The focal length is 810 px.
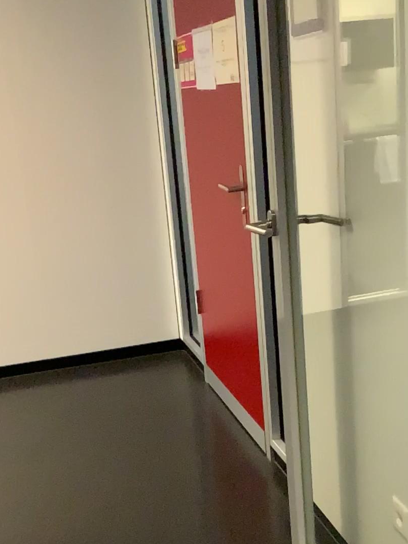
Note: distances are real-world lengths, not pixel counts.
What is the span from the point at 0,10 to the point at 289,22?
2310 millimetres

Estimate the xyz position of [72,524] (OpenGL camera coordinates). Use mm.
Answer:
(-457, -872, -2735)

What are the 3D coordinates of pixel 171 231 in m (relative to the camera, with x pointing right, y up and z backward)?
(-0.18, 0.22, -4.39)

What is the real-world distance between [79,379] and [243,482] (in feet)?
5.06

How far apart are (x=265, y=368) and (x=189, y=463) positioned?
1.69 feet

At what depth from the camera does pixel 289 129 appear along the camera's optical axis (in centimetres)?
213

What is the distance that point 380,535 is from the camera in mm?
2080

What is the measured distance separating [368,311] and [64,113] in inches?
103

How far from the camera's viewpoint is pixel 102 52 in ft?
13.8

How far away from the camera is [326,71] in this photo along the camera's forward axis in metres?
2.10

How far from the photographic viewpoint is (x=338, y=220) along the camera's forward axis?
2.18 metres

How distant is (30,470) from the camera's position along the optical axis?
319cm

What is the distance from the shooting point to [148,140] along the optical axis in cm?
436

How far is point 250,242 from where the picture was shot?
9.45 feet

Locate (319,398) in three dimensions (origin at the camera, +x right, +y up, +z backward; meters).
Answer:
(0.35, -0.39, -2.45)

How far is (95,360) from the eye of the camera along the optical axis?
445 centimetres
